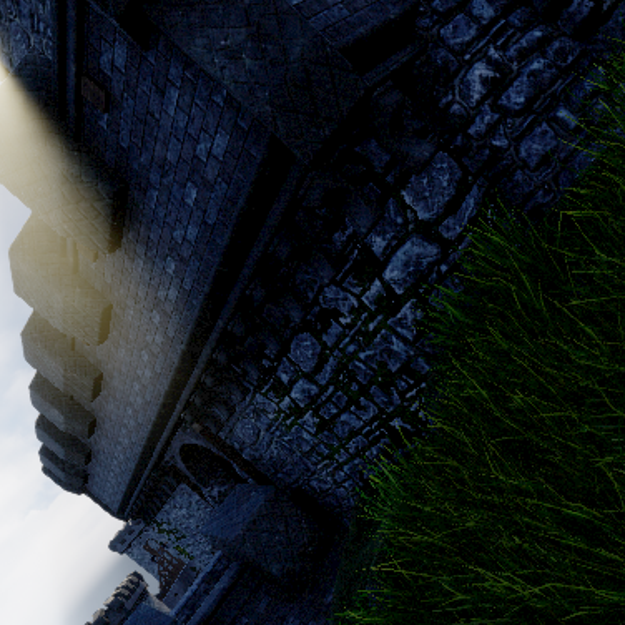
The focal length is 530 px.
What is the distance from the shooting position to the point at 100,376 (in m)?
12.0

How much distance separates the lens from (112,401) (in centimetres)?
1280

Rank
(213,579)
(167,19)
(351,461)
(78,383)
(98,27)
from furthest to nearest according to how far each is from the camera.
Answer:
1. (213,579)
2. (78,383)
3. (351,461)
4. (98,27)
5. (167,19)

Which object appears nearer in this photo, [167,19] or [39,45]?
[167,19]

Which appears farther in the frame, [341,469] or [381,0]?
[341,469]

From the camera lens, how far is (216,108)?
18.9 ft

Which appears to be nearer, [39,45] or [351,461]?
[351,461]

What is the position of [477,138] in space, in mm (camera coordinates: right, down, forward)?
(1891, -1920, 6377)

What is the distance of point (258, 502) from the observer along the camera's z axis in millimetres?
10162

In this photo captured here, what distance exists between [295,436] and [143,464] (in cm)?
698

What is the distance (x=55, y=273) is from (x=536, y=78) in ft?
25.8

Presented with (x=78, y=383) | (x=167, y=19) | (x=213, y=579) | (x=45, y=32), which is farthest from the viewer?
(x=45, y=32)

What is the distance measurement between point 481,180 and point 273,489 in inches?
277

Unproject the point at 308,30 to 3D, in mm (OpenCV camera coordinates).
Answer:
(-30, -2444, 5165)

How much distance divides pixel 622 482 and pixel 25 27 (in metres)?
16.7

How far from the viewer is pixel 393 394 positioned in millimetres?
7587

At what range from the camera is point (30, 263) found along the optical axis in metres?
9.42

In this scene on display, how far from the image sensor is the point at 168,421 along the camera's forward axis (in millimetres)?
12008

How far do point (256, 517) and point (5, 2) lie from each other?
1383cm

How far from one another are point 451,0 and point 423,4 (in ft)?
1.05

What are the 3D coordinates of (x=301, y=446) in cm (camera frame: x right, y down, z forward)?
(-21, 263, 1000)

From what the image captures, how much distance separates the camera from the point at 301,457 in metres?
10.3

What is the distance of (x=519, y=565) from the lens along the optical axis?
9.73 ft
